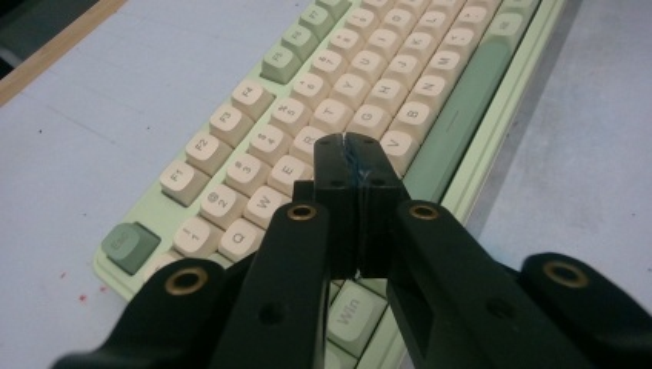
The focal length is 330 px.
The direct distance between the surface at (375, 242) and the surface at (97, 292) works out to 17.2 centimetres.
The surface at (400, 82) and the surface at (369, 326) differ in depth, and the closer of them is the surface at (369, 326).
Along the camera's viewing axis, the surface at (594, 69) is 18.2 centimetres out.
